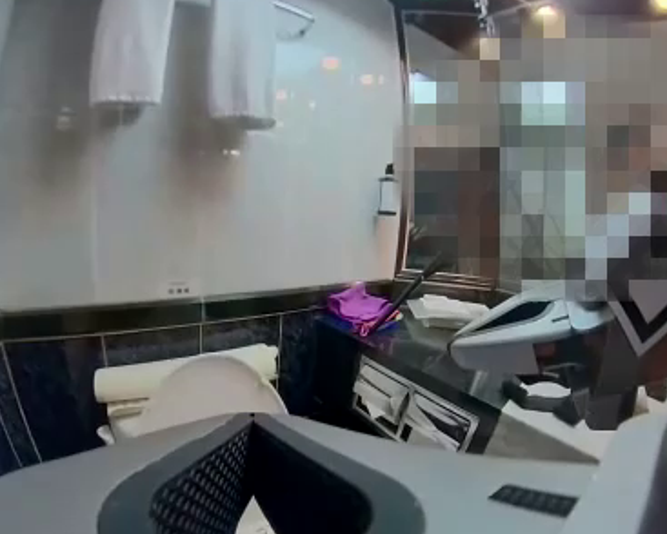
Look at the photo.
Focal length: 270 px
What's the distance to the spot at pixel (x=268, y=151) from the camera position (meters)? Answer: 0.64
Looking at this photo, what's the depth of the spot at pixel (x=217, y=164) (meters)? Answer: 0.56
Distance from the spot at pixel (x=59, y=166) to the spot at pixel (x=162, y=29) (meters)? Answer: 0.34
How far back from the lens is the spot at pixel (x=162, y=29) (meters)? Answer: 0.36
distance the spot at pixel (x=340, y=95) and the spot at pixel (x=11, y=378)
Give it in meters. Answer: 1.14
